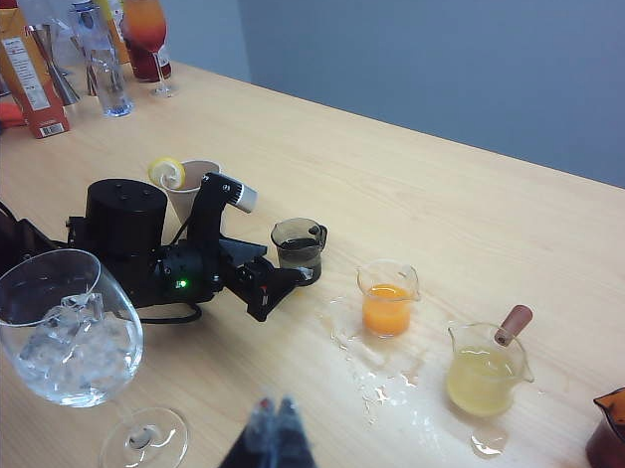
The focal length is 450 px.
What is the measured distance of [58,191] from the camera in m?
0.738

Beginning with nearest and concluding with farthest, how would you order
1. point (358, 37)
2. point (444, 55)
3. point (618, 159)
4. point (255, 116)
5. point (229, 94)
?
point (255, 116) < point (229, 94) < point (618, 159) < point (444, 55) < point (358, 37)

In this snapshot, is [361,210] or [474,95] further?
[474,95]

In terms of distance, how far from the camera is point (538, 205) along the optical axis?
628 mm

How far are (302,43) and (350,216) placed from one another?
3.887 feet

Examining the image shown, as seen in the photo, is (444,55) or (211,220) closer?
(211,220)

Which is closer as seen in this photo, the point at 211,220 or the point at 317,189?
the point at 211,220

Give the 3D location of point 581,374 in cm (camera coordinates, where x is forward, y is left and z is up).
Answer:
(42.2, -25.2, -13.1)

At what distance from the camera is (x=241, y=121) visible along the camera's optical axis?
2.956 feet

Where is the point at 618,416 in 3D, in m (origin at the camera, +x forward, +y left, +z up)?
(0.336, -0.229, -0.137)

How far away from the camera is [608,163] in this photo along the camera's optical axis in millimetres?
1196

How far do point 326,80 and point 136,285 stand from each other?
1.390 meters

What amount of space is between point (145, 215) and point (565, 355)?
0.410 metres

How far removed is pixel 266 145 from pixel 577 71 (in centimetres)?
84.9

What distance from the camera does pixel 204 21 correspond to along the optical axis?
166.1 cm

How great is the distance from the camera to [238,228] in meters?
0.632

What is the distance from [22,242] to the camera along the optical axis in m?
0.354

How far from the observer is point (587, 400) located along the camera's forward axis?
1.315 feet

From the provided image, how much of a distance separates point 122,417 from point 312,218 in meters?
0.339

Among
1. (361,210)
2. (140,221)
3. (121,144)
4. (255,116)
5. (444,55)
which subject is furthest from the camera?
(444,55)

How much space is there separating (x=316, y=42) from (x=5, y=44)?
1029 mm

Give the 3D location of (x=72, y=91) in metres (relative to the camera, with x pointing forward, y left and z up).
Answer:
(1.019, 0.534, 0.317)

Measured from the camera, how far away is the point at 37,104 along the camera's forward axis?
2.785 ft
